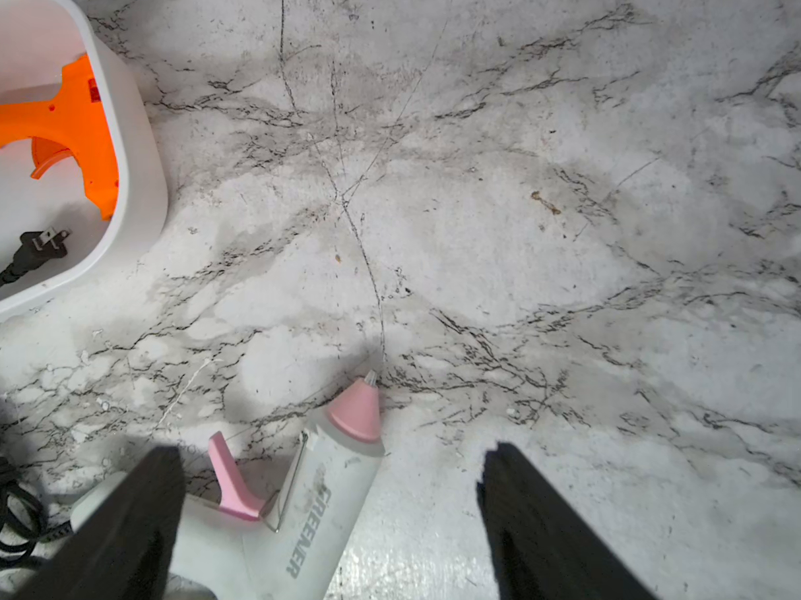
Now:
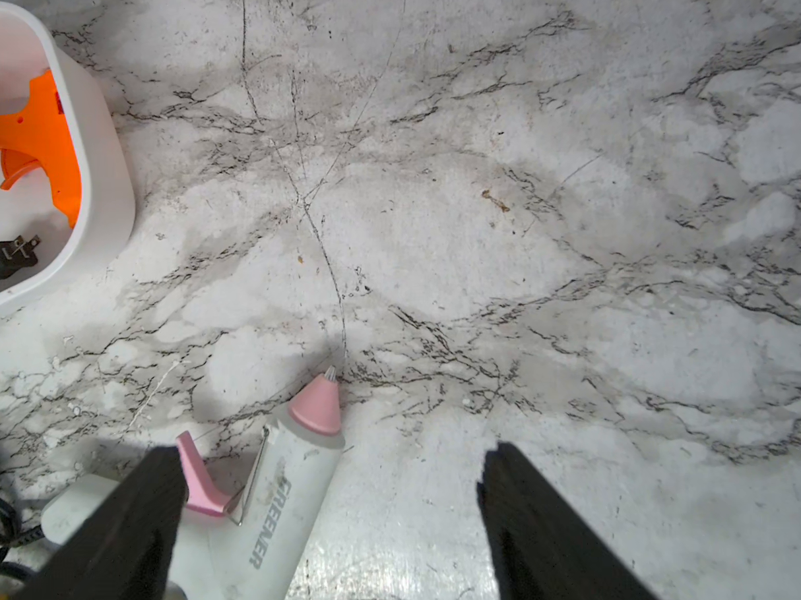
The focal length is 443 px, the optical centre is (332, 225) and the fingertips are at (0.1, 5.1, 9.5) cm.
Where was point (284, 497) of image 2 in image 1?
[323, 506]
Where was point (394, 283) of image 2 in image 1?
[437, 286]
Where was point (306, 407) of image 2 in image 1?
[346, 412]
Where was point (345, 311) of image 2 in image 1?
[384, 313]
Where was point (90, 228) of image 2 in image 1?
[126, 220]
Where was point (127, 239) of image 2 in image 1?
[159, 232]
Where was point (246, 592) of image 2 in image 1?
out of view
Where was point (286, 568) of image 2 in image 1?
[323, 578]
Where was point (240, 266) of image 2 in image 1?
[275, 263]
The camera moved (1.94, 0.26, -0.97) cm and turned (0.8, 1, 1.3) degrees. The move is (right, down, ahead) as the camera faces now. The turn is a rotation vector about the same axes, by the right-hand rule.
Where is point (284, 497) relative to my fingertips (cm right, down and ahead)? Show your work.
Same point in image 1: (323, 506)
Lens distortion: small
Corrected for the turn = (323, 506) rotated by (-0.8, -1, -1.3) degrees = (322, 515)
Parallax in x = 322 - 284 = 38 px
Pixels from centre = 322 - 332 = -10 px
Depth = (focal length × move right - pixels from centre × move ahead) / parallax = (443 × 1.94 - (-10) × (-0.97)) / 38 = (859.42 - 9.7) / 38 = 849.72 / 38 = 22.4 cm
Right of the camera ≈ -2.4 cm
Down from the camera ≈ 12.9 cm
Offset = (right, down, depth) - fingertips = (-2.4, 12.9, 22.4) - (0.1, 5.1, 9.5) = (-2.5, 7.8, 12.9) cm
Would the fingertips close on that exact spot? no
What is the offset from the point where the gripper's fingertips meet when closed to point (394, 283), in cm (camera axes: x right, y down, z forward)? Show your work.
Same point in image 1: (437, 286)
Lens distortion: small
Corrected for the turn = (437, 286) rotated by (-0.8, -1, -1.3) degrees = (430, 290)
Parallax in x = 430 - 394 = 36 px
Pixels from centre = 430 - 332 = 98 px
Depth = (focal length × move right - pixels from centre × move ahead) / parallax = (443 × 1.94 - 98 × (-0.97)) / 36 = (859.42 - (-95.06)) / 36 = 954.48 / 36 = 26.5 cm
Right of the camera ≈ 3.7 cm
Down from the camera ≈ 3.3 cm
Offset = (right, down, depth) - fingertips = (3.7, 3.3, 26.5) - (0.1, 5.1, 9.5) = (3.6, -1.8, 17.0) cm
Would the fingertips close on that exact spot? no
